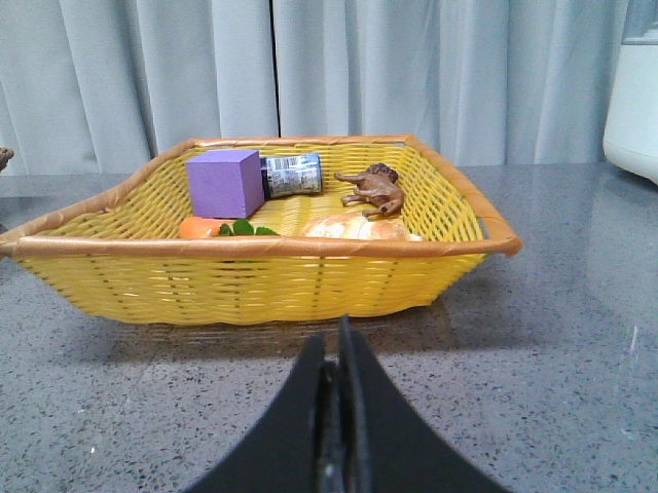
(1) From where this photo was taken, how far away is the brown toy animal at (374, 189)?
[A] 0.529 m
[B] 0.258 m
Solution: A
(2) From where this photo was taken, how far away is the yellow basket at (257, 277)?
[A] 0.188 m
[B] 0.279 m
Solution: B
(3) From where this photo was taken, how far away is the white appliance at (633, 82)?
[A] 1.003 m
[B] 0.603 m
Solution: B
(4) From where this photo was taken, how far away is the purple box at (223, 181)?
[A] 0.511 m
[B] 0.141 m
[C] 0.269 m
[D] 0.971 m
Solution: A
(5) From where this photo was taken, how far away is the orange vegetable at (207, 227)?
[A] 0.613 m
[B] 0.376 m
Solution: B
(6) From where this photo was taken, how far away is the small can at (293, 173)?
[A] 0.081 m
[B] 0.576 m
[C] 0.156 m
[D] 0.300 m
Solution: B
